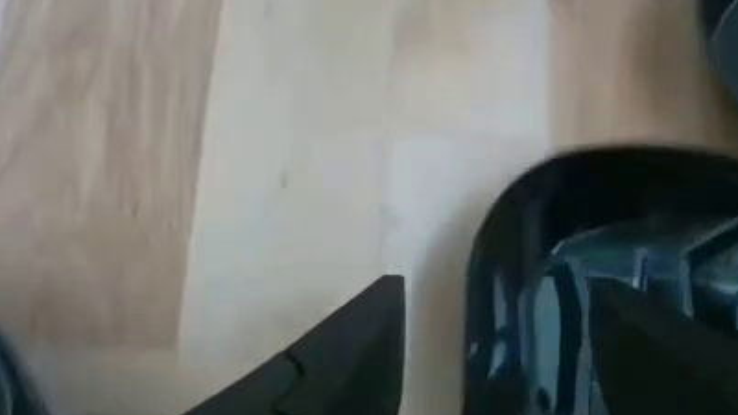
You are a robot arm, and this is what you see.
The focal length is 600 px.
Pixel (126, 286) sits 5 inches from the camera.
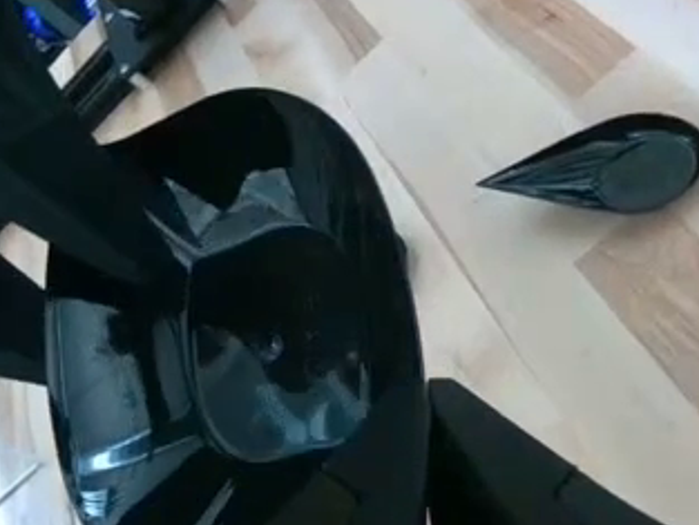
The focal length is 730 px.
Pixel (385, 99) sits 18 inches from the camera.
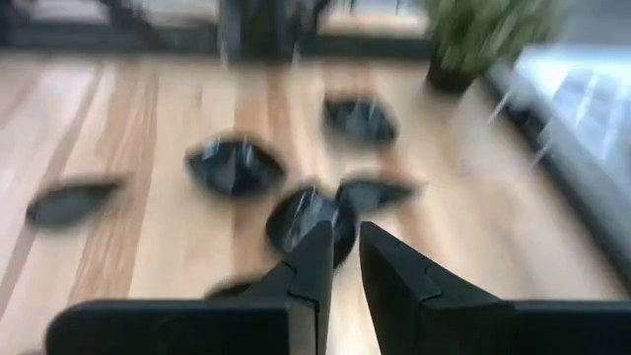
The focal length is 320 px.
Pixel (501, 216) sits 15 inches from the camera.
